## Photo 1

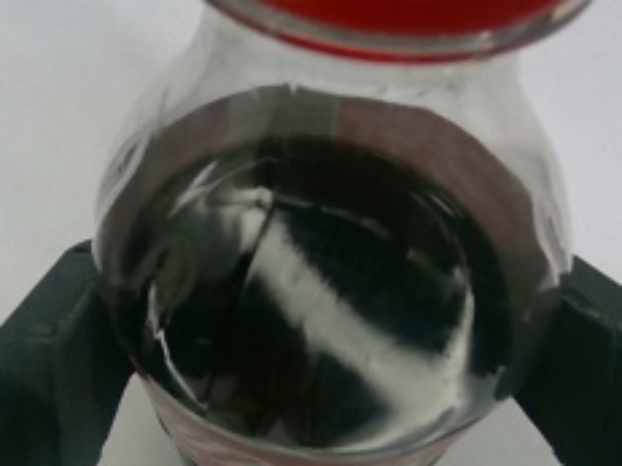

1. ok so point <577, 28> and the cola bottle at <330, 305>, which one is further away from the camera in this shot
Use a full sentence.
Ranking point <577, 28> and the cola bottle at <330, 305> by depth, the farther comes out as point <577, 28>.
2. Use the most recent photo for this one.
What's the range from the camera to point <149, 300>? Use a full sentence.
The depth of point <149, 300> is 72 millimeters.
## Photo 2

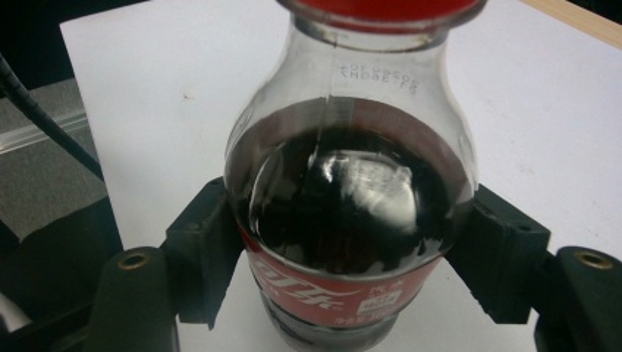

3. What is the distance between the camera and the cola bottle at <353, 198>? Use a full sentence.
The distance between the lens and the cola bottle at <353, 198> is 66 millimeters.
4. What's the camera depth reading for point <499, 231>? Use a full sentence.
Point <499, 231> appears at a camera distance of 73 millimeters.
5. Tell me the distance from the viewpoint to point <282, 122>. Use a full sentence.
The range from the camera to point <282, 122> is 69 millimeters.
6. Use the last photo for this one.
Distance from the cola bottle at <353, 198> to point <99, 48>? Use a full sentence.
The cola bottle at <353, 198> lies at a distance from point <99, 48> of about 379 millimeters.
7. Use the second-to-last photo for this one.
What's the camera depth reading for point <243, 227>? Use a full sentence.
The camera sees point <243, 227> at a depth of 69 millimeters.
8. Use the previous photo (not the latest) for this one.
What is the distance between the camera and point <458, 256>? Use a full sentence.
Point <458, 256> is at a depth of 72 millimeters.
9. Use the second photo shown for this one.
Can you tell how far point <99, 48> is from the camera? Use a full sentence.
The camera is separated from point <99, 48> by 332 millimeters.
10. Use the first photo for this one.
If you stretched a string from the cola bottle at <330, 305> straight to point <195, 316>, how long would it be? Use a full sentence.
The 3D distance between the cola bottle at <330, 305> and point <195, 316> comes to 16 millimeters.
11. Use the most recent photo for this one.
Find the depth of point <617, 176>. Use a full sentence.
The camera is separated from point <617, 176> by 232 millimeters.
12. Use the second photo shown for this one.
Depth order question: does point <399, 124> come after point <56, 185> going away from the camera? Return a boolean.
False
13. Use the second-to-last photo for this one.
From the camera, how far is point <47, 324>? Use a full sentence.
Point <47, 324> is at a depth of 69 millimeters.
